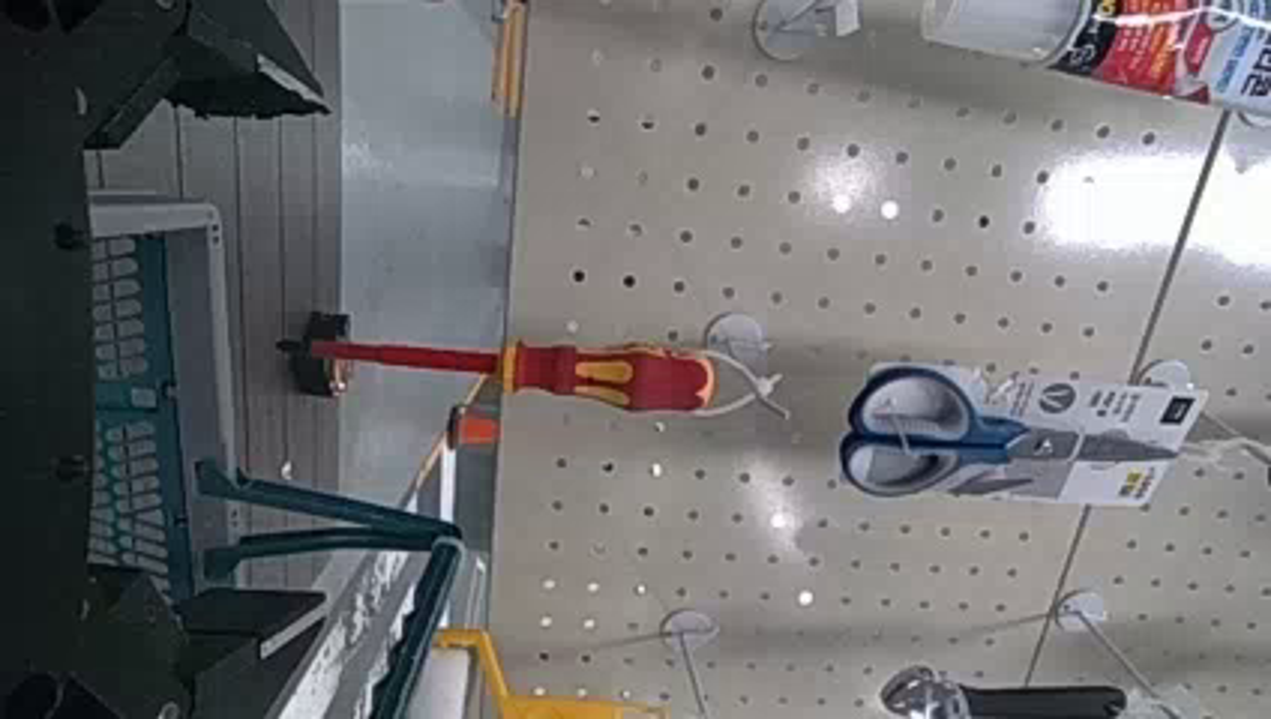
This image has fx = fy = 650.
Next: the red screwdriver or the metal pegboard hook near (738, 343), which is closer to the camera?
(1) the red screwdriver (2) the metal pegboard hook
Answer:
1
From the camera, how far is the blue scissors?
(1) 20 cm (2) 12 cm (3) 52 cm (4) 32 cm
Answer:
4
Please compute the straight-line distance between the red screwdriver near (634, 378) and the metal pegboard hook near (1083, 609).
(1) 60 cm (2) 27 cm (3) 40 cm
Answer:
3
